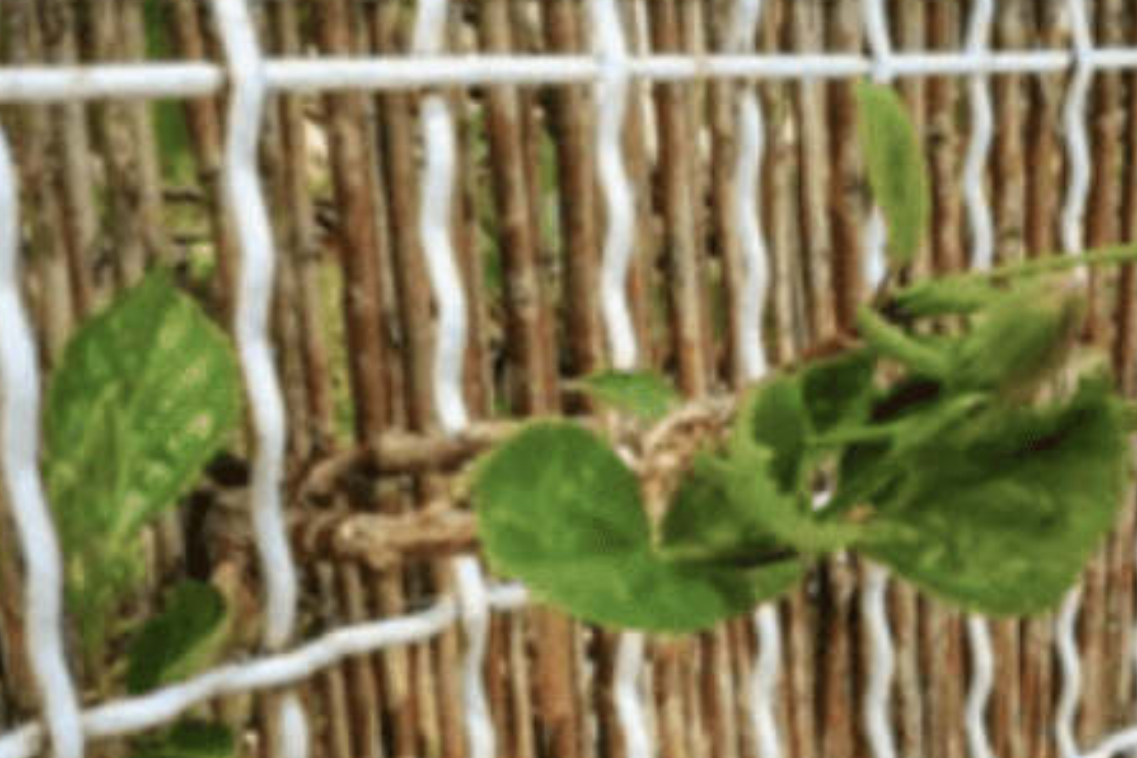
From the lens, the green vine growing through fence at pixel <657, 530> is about 47 centimeters away.
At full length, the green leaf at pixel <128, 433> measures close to 5 centimeters.
